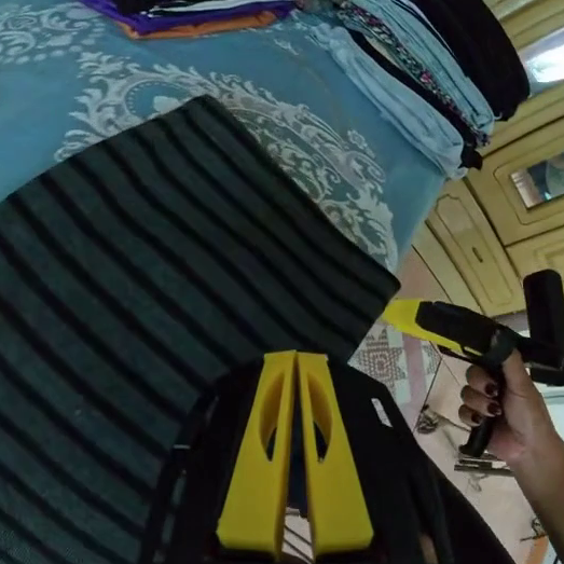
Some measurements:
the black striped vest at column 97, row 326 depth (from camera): 20.7 cm
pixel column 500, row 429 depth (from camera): 22.6 cm
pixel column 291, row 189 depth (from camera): 33.4 cm
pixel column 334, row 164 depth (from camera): 47.9 cm
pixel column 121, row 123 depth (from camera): 32.5 cm
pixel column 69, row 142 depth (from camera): 28.7 cm
